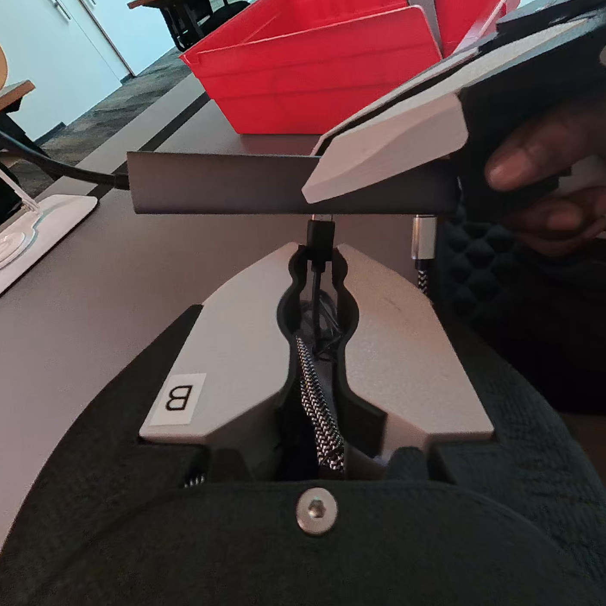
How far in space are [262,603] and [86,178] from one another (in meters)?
0.129

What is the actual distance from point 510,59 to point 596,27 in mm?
19

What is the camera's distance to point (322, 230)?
134 millimetres

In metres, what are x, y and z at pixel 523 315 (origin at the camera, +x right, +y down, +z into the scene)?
(0.104, 0.005, 0.159)

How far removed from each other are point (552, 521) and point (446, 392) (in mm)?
27

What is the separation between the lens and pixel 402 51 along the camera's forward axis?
23.9 centimetres

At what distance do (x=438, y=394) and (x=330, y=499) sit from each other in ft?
0.109

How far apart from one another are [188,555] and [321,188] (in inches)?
3.93

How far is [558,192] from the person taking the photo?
12.7cm

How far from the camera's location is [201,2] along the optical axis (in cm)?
248.1

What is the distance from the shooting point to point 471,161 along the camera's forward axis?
0.364 feet

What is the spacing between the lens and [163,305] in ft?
0.958

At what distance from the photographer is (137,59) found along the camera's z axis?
4.339 meters

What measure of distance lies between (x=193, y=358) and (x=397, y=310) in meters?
0.056

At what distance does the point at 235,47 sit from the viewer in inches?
12.24

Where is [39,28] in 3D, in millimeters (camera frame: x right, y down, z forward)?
(-2765, -2909, 3556)

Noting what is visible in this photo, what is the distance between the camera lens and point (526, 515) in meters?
0.051

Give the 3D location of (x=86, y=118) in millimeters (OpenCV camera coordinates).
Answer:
(-2440, -2102, 3887)
